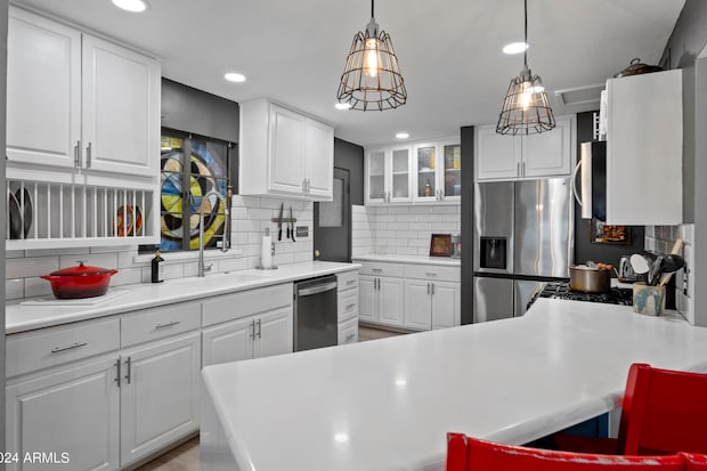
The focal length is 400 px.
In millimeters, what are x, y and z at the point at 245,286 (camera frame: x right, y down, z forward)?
(-719, 343, 2684)

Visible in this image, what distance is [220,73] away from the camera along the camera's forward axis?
283cm

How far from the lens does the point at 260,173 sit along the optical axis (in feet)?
11.1

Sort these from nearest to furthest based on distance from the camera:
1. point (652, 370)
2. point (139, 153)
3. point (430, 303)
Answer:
point (652, 370) → point (139, 153) → point (430, 303)

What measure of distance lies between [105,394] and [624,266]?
2936mm

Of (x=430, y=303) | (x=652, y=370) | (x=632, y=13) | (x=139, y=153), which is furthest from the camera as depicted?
(x=430, y=303)

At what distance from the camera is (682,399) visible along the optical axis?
2.75 feet

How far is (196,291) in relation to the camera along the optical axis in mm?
2395

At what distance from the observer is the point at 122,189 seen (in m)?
2.45

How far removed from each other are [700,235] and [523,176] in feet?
8.06

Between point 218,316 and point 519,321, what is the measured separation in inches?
69.1

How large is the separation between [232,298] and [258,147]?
1.40 metres

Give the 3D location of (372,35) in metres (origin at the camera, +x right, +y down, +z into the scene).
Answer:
(0.06, -0.63, 1.28)

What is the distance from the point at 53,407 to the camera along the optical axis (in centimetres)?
174

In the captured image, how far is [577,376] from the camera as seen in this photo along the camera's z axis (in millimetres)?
1064

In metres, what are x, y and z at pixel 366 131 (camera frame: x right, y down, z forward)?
(0.15, -1.17, 4.55)

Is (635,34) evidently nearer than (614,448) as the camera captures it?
No

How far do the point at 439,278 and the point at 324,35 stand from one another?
3023 mm

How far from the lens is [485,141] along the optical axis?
425cm

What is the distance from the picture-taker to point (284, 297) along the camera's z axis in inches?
121

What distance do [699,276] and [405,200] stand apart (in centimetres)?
350

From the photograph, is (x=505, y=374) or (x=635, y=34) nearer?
(x=505, y=374)
